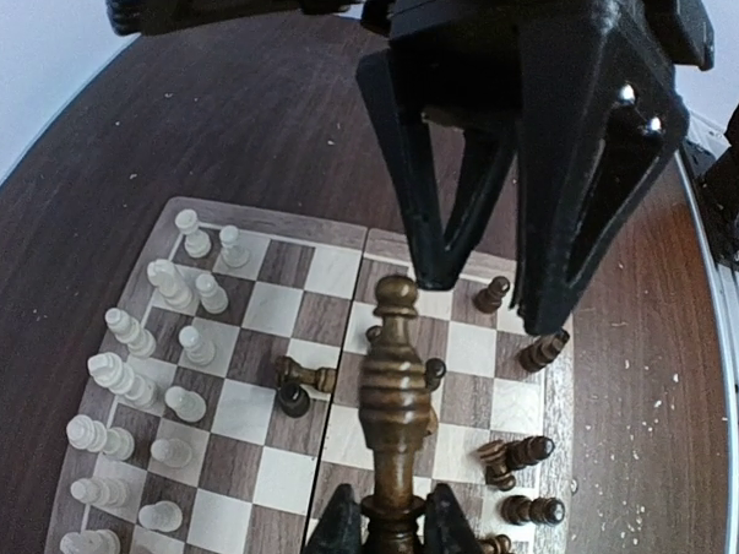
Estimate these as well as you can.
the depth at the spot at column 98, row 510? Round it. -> about 17 centimetres
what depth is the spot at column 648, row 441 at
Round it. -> about 23 centimetres
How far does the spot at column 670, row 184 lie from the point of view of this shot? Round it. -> about 38 centimetres
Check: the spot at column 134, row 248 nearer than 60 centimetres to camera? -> yep
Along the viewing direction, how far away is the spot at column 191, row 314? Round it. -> about 23 centimetres
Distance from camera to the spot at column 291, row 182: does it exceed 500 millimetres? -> nope
